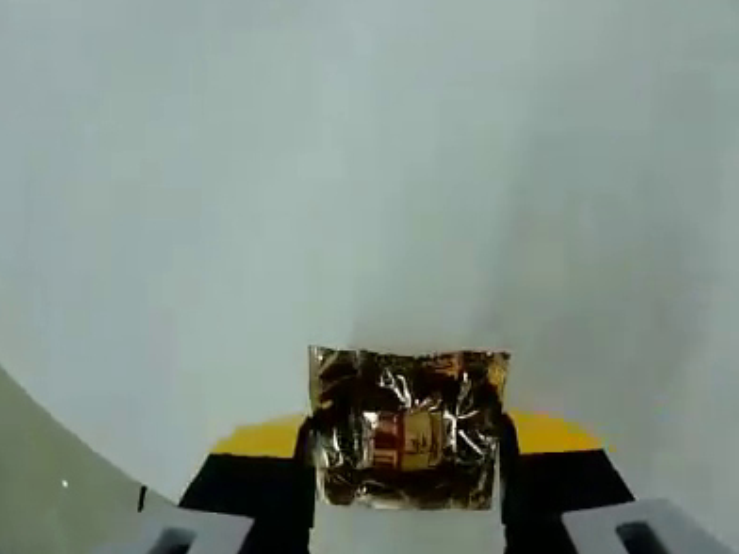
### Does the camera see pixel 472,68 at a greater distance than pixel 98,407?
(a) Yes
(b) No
b

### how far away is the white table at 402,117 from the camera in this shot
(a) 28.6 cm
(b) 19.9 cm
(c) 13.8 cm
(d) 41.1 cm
c

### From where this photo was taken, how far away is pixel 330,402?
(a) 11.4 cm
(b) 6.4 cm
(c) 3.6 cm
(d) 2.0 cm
a

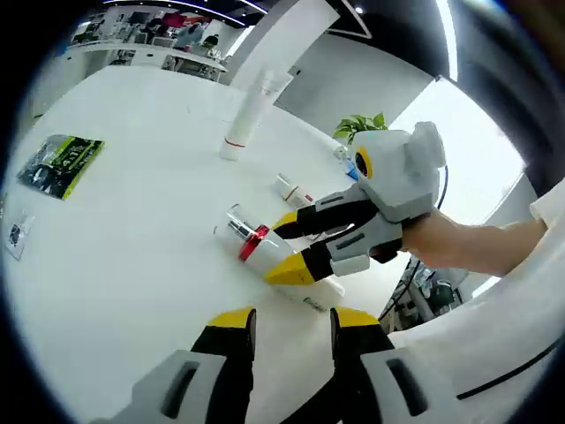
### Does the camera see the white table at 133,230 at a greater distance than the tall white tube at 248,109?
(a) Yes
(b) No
b

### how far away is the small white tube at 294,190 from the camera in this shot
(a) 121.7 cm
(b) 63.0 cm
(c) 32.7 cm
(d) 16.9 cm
c

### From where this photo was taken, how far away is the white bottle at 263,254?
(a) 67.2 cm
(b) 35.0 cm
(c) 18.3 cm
c

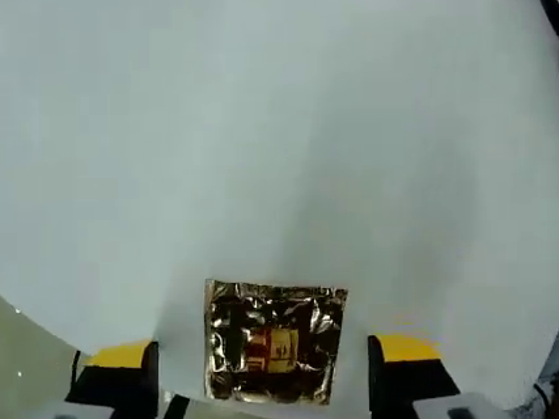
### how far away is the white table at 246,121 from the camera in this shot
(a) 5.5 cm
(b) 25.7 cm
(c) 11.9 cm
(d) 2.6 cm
c

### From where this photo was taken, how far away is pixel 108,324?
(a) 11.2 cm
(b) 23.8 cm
a

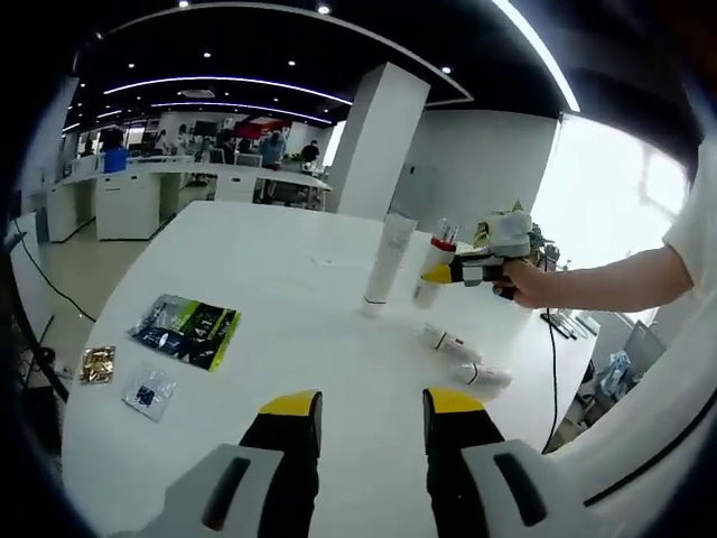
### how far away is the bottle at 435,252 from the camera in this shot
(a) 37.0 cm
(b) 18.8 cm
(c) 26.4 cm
a

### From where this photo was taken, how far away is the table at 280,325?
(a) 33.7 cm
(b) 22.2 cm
a

